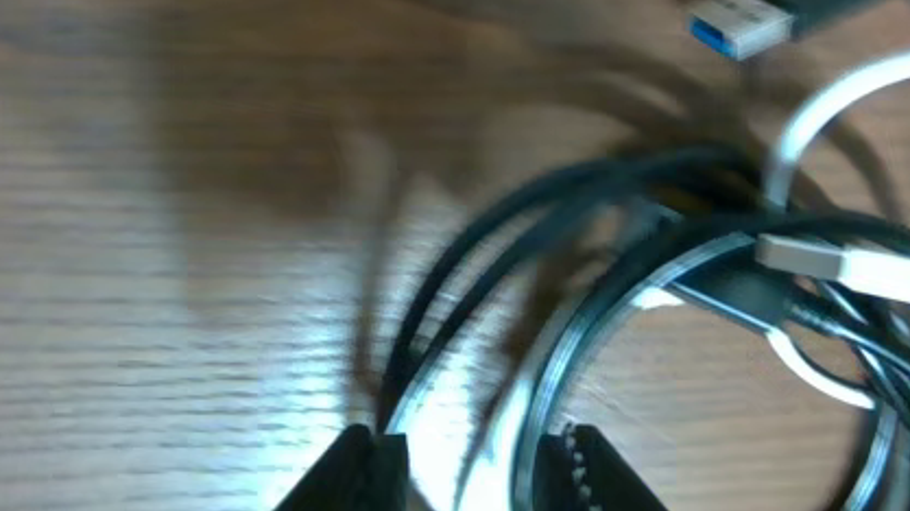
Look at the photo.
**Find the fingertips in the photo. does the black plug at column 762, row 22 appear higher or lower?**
higher

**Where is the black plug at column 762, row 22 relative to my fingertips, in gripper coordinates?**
right 5.0 centimetres, up 4.9 centimetres, forward 5.1 centimetres

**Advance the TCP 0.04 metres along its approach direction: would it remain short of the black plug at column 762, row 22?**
yes

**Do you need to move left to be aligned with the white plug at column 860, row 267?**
no

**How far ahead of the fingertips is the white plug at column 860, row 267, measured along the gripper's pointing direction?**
about 2.0 centimetres

